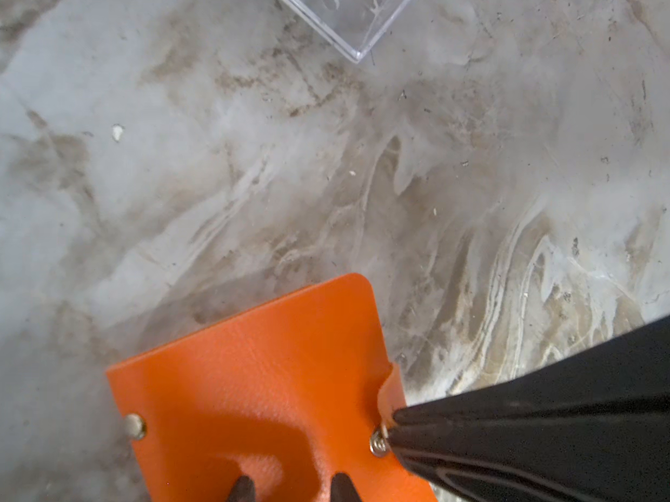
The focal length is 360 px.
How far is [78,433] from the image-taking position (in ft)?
0.26

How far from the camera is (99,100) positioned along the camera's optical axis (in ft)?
0.31

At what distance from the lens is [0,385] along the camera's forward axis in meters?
0.07

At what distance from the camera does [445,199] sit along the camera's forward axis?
0.16 metres

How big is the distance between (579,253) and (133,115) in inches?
8.46

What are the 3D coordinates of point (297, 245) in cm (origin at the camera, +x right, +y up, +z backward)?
(-1.3, 0.1, -12.1)

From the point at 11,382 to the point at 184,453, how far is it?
0.144 feet

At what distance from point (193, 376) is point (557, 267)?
0.18 meters

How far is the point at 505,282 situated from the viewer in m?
0.17

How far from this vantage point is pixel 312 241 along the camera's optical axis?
12.4 centimetres

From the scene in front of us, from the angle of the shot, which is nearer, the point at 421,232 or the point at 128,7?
the point at 128,7

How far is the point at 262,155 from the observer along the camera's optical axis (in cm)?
11.9

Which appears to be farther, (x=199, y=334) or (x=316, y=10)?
(x=316, y=10)

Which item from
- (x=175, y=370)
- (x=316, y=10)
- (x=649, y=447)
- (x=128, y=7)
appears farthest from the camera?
(x=316, y=10)

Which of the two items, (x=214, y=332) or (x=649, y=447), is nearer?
(x=649, y=447)

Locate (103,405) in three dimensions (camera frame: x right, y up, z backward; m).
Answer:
(-0.060, -0.037, -0.084)

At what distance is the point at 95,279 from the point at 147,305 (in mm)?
14

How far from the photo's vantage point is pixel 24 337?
7.8 cm

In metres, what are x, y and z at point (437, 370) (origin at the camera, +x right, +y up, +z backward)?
(0.039, -0.045, -0.145)

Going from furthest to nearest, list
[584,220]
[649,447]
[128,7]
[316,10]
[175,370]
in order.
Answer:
[584,220]
[316,10]
[128,7]
[175,370]
[649,447]

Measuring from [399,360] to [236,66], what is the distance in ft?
0.36

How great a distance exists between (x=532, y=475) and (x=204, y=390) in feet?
0.24

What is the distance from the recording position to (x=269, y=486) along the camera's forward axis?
0.298 feet
